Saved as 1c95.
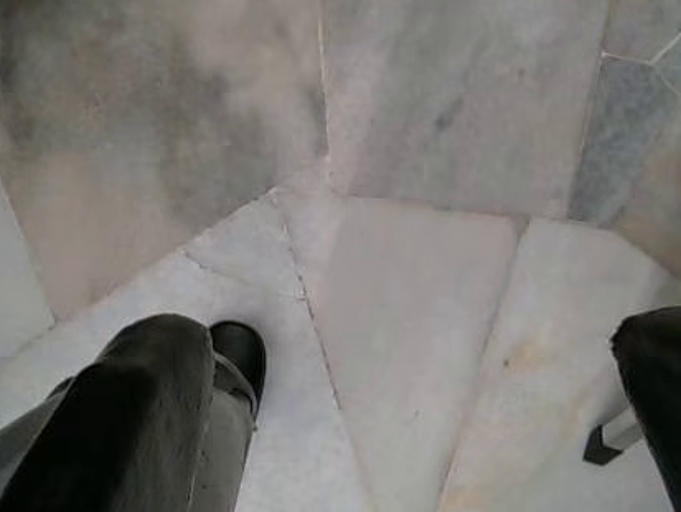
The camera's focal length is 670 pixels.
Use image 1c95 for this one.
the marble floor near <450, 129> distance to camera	0.622 m
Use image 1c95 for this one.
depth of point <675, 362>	0.086 m
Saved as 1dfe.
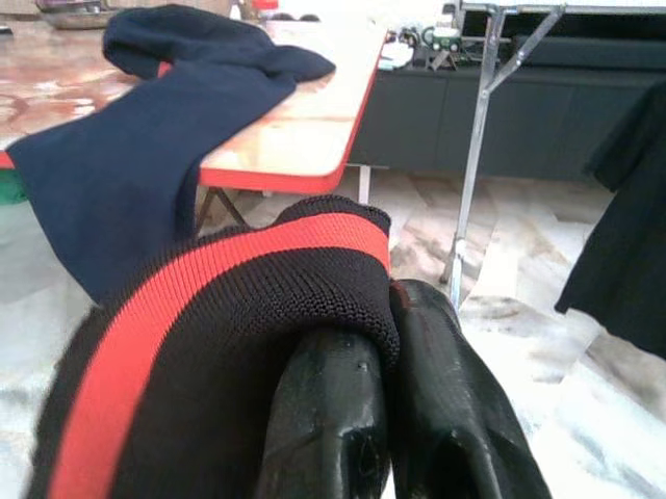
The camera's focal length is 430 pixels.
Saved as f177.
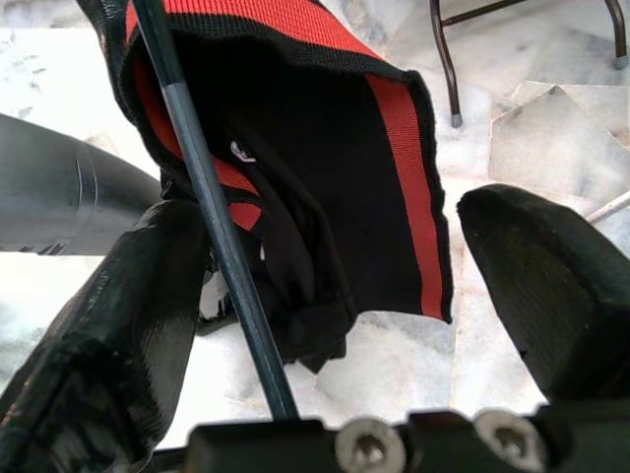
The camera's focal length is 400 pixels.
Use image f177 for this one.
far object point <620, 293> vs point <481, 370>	point <481, 370>
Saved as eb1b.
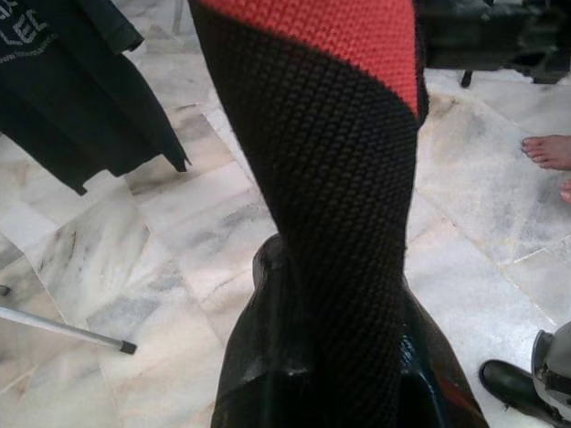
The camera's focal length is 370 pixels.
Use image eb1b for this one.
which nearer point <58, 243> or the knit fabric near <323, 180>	the knit fabric near <323, 180>
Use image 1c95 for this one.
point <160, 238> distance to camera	0.599 m
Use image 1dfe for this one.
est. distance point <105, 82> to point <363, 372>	0.596 m
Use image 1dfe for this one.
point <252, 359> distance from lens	0.070 m
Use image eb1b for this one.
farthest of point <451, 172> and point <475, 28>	point <451, 172>
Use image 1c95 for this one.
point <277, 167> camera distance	0.608 m
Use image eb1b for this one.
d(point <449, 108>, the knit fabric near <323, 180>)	1.102 m
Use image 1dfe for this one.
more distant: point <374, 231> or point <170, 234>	point <170, 234>
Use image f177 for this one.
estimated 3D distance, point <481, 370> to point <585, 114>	0.556 m
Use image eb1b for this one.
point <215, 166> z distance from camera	1.068 m
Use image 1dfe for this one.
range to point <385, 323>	0.068 m
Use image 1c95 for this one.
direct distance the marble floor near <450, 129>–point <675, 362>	0.556 m
